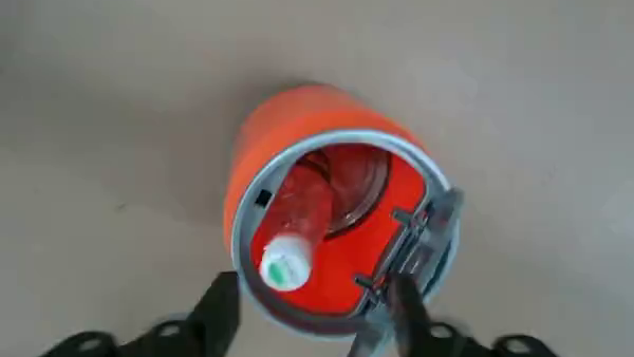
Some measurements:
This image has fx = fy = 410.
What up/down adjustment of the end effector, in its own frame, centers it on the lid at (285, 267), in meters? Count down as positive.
0.030
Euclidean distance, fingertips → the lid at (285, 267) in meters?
0.103
